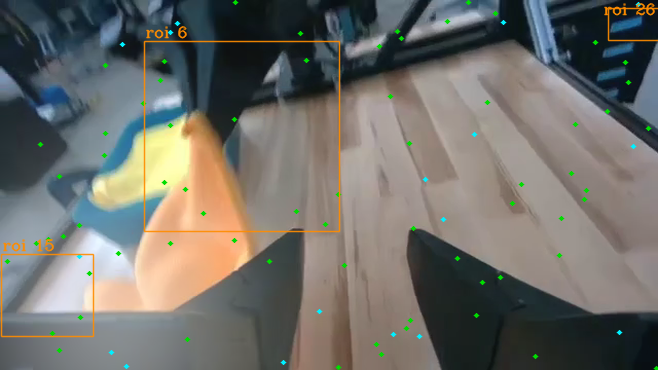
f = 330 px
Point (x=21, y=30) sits 3169 millimetres from the camera.
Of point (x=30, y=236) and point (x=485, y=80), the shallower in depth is point (x=485, y=80).
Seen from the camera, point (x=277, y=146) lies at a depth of 512 millimetres.
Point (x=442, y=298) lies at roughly 82 millimetres from the camera.
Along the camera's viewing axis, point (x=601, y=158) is 329 millimetres out.
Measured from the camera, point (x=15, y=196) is 2606 millimetres away.
